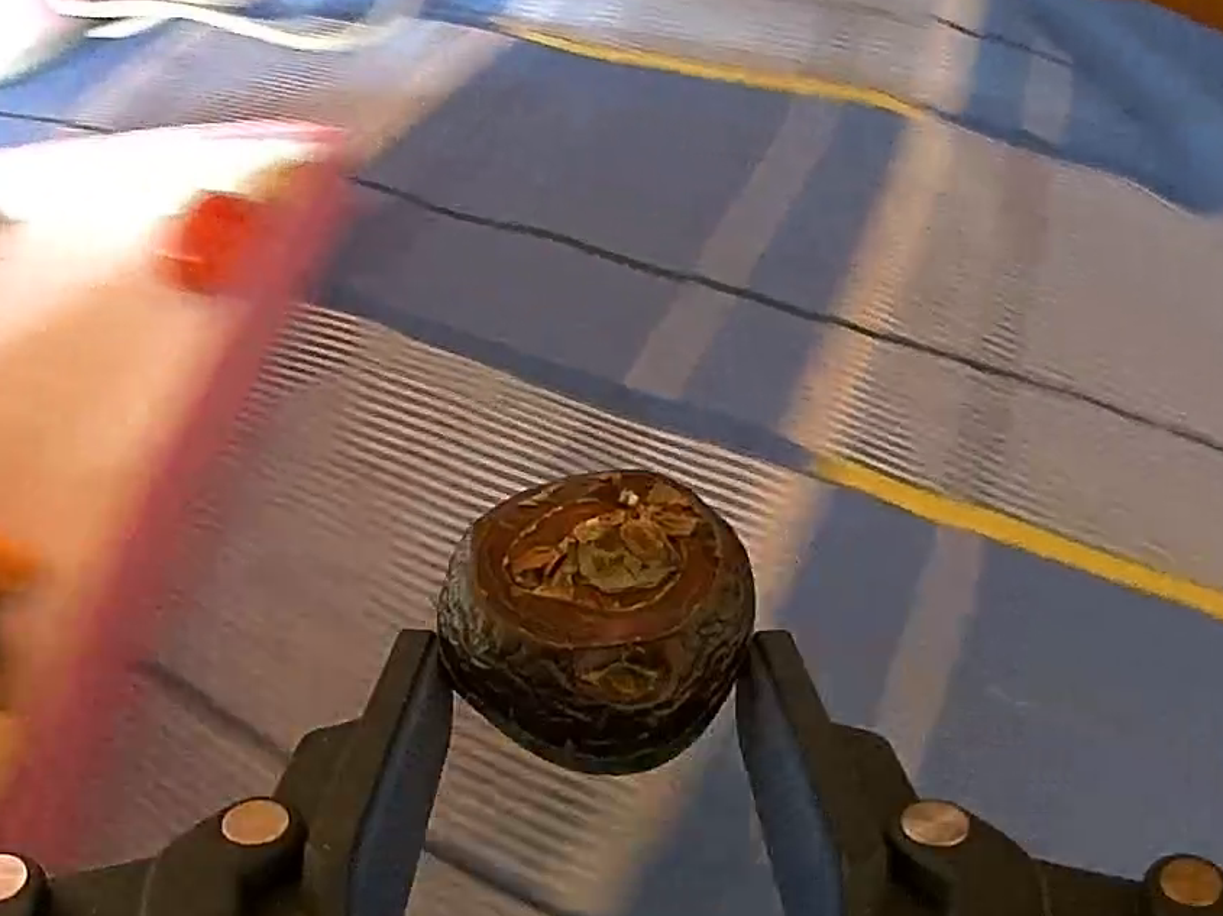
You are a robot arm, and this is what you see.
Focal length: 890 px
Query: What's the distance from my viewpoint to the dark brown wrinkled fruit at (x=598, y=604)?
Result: Somewhere near 11.1 centimeters.
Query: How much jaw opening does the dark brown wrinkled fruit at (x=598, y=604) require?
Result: Around 4.1 centimeters across.
